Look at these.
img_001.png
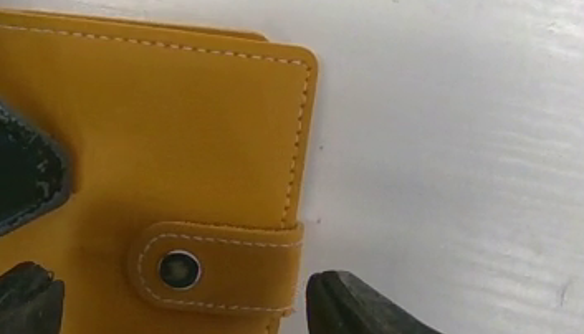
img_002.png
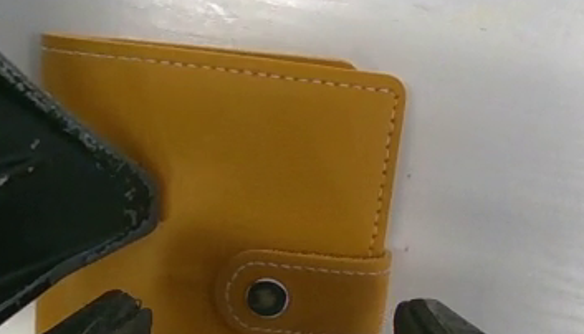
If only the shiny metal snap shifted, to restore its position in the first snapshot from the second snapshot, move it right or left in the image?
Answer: Left.
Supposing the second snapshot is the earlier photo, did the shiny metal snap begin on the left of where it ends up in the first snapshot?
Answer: No.
